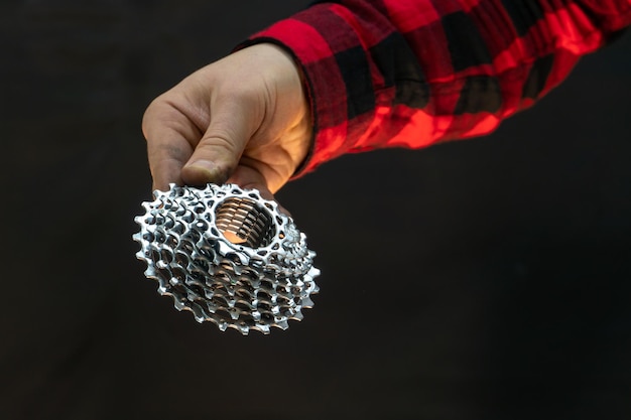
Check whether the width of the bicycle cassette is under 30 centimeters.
yes
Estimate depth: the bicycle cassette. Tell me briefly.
From the viewpoint of this photo, the bicycle cassette is 60.3 centimeters away.
